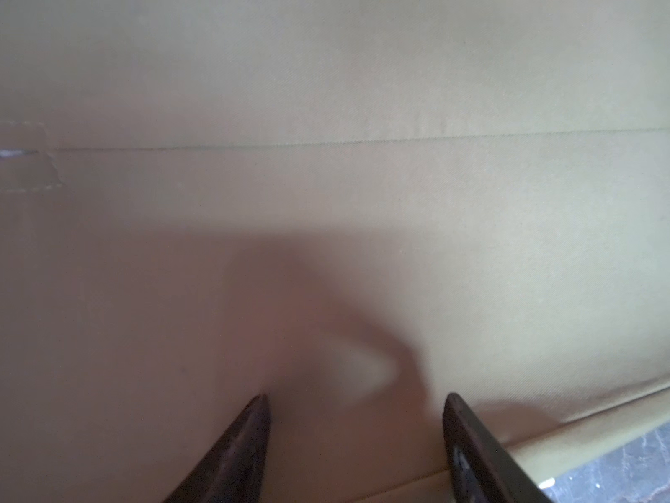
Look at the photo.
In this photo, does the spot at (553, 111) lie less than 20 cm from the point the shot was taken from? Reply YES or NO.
YES

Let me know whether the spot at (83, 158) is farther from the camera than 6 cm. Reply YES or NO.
YES

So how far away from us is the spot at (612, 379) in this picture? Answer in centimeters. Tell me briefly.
Approximately 10.4 cm.

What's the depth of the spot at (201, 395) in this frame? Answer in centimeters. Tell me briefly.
The spot at (201, 395) sits about 9.1 cm away.

